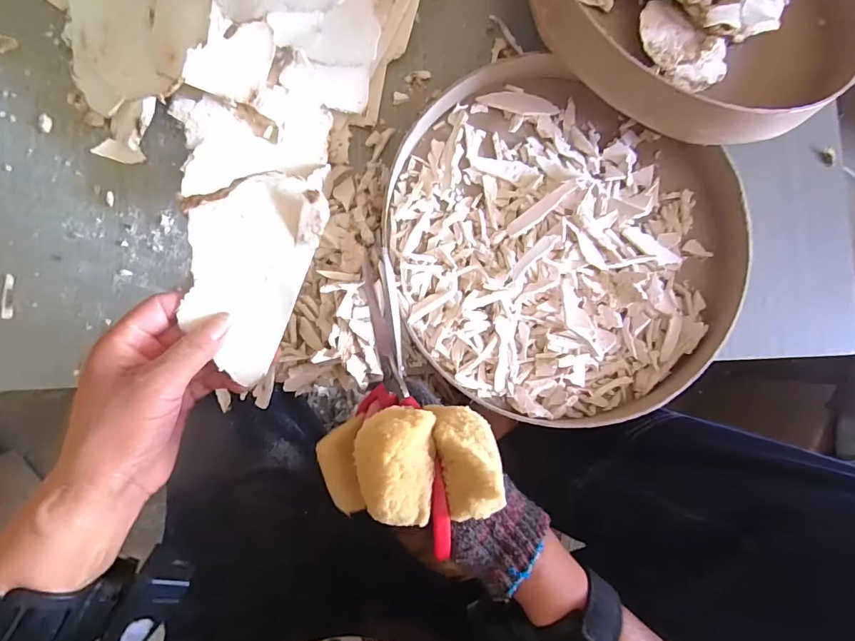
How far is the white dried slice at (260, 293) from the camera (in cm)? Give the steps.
Endpoints: (293, 176), (219, 369)
True size ≈ 13.1 cm
Apparent size = √((293 − 219)² + (369 − 176)²) = 207 px
Focal length ≈ 440 px
Distance = focal length × true size ÷ apparent size = 440 × 13.1 ÷ 207 = 27.8 cm
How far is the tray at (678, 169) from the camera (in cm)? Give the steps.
Endpoints: (545, 52), (545, 427)
True size ≈ 31.9 cm
Apparent size = 427 − 52 = 375 px
Distance = focal length × true size ÷ apparent size = 440 × 31.9 ÷ 375 = 37.4 cm
